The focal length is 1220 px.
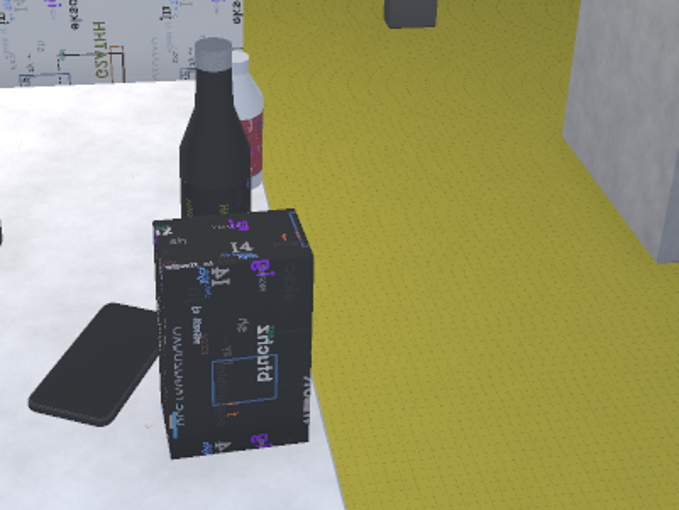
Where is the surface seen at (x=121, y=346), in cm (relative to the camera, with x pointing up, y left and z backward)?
(-7.4, 17.8, -99.1)

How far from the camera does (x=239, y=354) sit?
85.5cm

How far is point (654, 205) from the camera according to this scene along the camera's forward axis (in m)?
2.27

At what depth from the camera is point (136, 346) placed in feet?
3.25

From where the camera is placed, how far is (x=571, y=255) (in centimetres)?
230.0

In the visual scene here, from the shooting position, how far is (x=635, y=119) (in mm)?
2318

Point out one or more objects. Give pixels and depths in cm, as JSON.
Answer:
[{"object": "box", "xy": [234, 331], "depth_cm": 84.3}, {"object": "phone", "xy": [100, 366], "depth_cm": 96.8}]

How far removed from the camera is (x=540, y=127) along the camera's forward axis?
108.46 inches

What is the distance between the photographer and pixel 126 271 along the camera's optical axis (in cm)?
109.8

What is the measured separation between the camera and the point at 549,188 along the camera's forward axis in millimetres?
2514

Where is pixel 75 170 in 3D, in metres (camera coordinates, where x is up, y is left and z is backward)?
(0.088, 0.275, -1.255)
